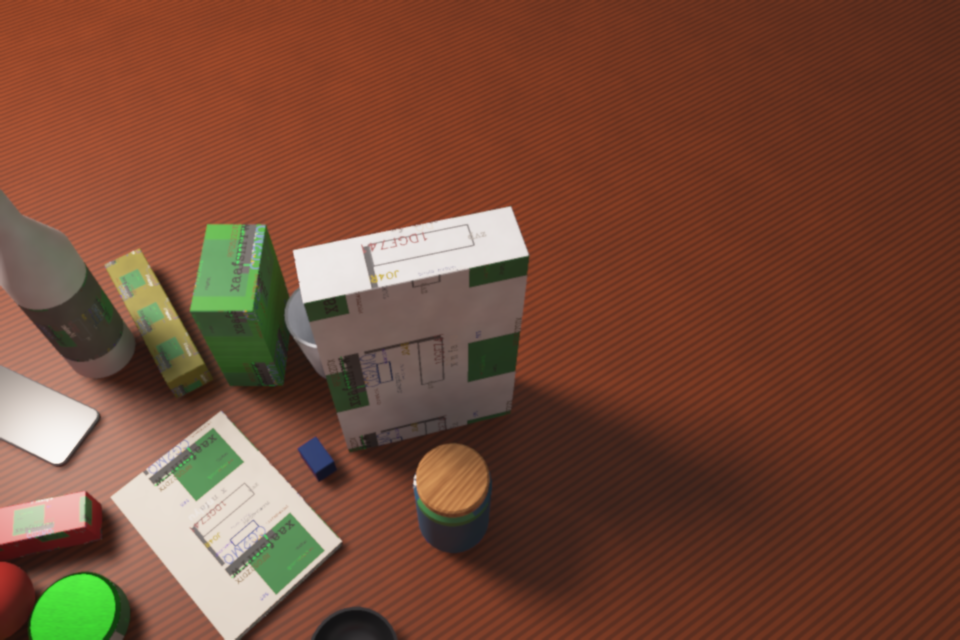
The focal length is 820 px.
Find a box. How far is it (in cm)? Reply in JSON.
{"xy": [158, 323], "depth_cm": 94.3}
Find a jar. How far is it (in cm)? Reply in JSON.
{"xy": [453, 497], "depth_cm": 75.3}
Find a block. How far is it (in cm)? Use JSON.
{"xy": [317, 459], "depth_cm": 87.5}
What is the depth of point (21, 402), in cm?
92.3
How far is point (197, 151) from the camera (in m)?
1.13
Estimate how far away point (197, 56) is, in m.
1.23
